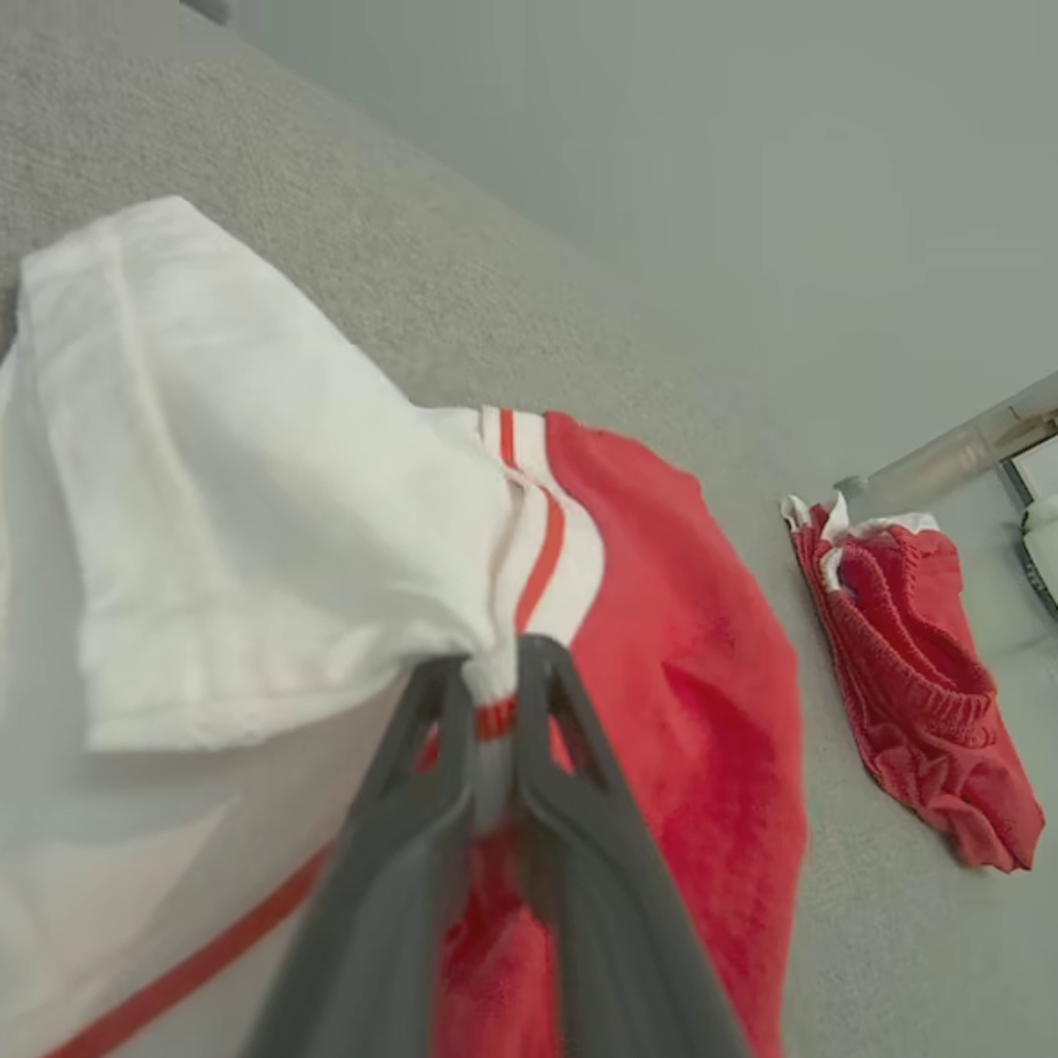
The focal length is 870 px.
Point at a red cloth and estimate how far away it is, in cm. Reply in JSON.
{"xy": [908, 669], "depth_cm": 35.6}
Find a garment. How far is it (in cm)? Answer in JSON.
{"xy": [56, 669], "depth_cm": 12.8}
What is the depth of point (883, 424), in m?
1.06
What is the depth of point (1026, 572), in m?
3.15
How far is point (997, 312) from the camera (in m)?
0.91
